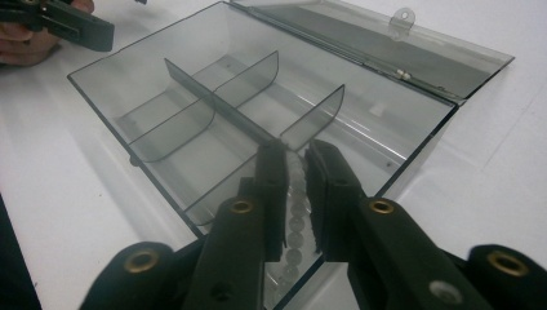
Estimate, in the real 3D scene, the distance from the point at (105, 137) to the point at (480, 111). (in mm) Approximately 256 mm.
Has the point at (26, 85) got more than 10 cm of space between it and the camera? Yep.
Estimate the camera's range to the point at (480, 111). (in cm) Approximately 18.3 cm.
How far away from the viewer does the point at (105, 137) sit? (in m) Approximately 0.197 m.
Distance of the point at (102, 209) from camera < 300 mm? Yep.
